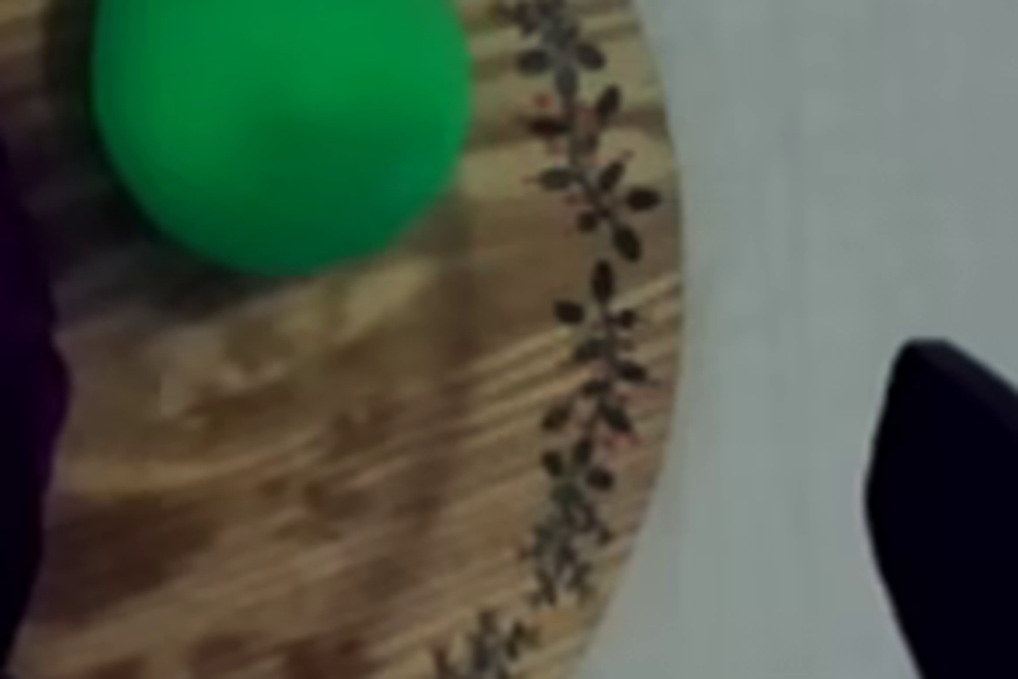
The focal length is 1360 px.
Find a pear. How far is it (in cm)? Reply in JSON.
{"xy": [281, 71], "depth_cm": 23.6}
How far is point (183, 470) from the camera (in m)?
0.292
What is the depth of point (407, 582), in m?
0.311
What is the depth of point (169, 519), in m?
0.292
